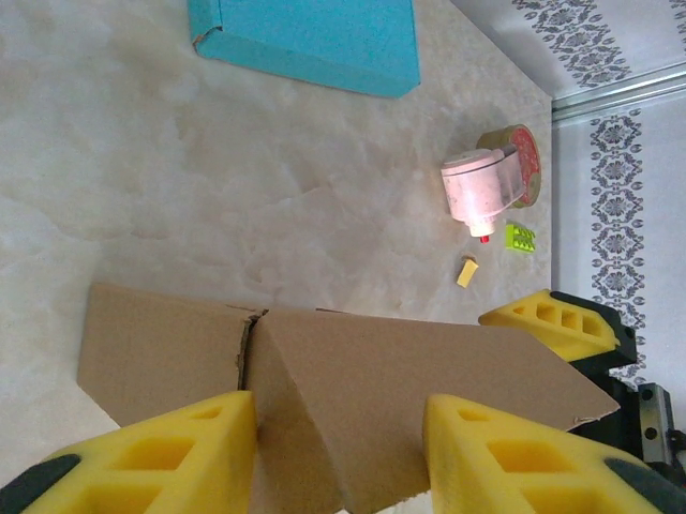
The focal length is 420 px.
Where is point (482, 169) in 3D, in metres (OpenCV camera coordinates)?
(0.140, -0.087, 0.401)

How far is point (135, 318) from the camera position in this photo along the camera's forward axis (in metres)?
0.163

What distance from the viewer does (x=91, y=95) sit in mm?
216

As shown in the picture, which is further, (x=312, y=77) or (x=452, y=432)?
(x=312, y=77)

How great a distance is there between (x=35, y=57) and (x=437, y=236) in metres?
0.349

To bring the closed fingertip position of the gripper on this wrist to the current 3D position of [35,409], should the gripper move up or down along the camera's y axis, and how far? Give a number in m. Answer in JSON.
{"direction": "down", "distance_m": 0.036}

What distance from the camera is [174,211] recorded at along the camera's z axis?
0.245 m

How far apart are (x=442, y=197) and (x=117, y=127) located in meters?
0.317

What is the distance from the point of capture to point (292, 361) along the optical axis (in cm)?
9.6

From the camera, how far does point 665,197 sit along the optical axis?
2.040ft

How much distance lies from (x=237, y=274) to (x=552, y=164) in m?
0.675

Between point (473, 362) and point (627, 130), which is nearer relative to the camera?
point (473, 362)

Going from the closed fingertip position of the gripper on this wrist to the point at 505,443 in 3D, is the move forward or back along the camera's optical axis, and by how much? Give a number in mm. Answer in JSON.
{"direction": "back", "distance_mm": 23}

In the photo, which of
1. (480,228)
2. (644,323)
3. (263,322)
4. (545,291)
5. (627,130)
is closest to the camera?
(263,322)

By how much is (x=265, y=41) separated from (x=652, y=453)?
11.90 inches

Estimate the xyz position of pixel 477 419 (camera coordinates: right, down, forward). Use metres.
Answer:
(0.027, 0.030, 0.079)

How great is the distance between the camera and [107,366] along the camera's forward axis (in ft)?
0.581

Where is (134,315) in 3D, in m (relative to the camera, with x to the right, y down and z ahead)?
(-0.079, 0.021, 0.164)

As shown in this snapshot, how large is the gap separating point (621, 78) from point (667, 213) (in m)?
0.221

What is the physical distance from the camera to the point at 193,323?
126 mm

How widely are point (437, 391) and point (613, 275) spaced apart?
67.8cm

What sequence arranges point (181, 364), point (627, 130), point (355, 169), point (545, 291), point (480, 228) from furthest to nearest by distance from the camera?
point (627, 130) > point (480, 228) > point (355, 169) > point (545, 291) > point (181, 364)

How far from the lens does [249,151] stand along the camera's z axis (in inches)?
11.07

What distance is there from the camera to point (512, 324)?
0.708 feet

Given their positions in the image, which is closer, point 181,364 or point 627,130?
point 181,364

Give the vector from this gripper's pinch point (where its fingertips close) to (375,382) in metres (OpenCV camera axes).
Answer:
(0.009, -0.004, 0.011)

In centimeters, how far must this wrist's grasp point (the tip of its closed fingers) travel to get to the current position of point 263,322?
2.8
